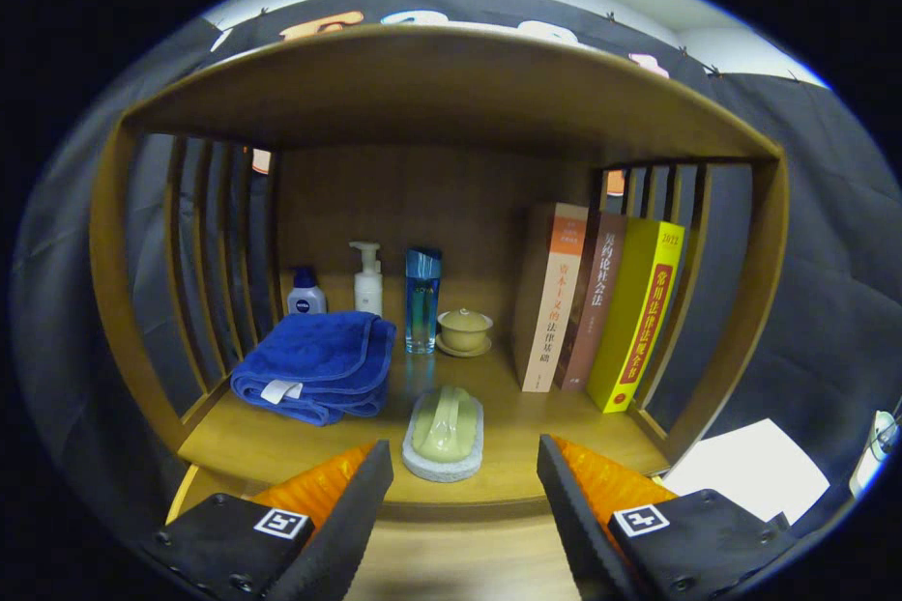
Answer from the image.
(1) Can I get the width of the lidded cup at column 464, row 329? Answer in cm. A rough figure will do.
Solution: It measures about 8 centimetres.
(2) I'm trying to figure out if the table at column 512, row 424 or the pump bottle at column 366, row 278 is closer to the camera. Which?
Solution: The table is the nearer one.
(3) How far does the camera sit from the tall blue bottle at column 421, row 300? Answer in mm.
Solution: Roughly 470 millimetres from the viewpoint.
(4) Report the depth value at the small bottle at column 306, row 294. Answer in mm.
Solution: It's roughly 464 millimetres from the lens.
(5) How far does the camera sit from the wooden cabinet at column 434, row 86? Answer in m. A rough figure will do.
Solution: About 0.19 metres from the camera.
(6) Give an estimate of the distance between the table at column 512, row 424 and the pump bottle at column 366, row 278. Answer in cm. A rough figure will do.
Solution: 32 centimetres
